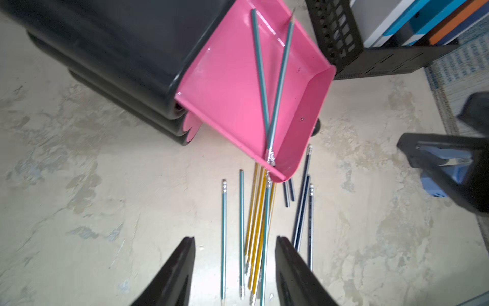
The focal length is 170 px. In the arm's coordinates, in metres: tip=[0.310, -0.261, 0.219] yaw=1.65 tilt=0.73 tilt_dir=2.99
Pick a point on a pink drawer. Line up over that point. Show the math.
Pink drawer: at (225, 87)
Where the gripper would land: (213, 210)
Offset right in the picture: about 0.000 m
Offset up in the picture: about 0.135 m
Picture right, in the arm's axes = (cos(yaw), sin(yaw)) = (cos(1.65), sin(1.65)) = (-0.079, 0.997)
Picture up, in the arm's axes = (-sin(yaw), cos(yaw)) = (-0.997, -0.079)
Move = offset right * picture right + offset up * picture up = 0.000 * (-0.079, 0.997) + 0.135 * (-0.997, -0.079) = (-0.135, -0.011) m
Goal = tip + move = (0.310, -0.261) + (-0.135, -0.011) = (0.175, -0.272) m
Length of the move = sqrt((-0.135)^2 + (-0.011)^2) = 0.135 m
Lined up already (within 0.02 m)? 0.135 >= 0.02, so no
